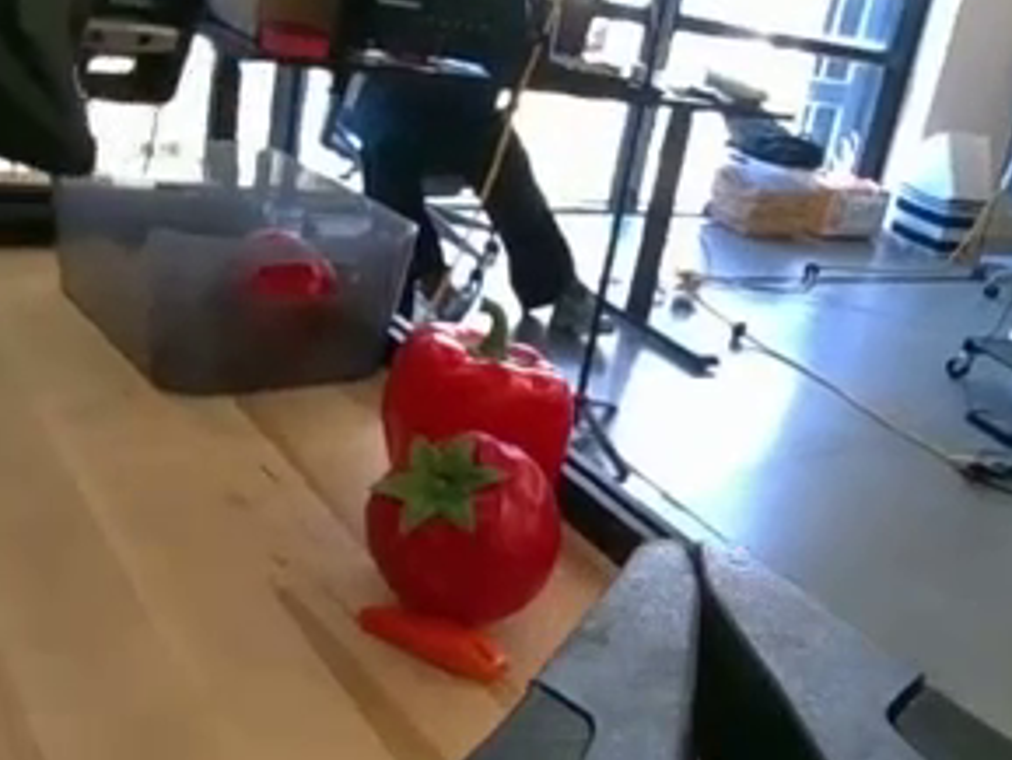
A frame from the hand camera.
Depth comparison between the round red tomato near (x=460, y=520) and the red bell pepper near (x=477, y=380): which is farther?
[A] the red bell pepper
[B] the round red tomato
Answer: A
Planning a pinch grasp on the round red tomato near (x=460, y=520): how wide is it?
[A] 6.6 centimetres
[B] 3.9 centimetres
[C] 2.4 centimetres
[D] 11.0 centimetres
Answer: A
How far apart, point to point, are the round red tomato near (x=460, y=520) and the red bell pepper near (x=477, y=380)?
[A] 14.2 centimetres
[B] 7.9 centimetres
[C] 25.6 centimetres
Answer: B
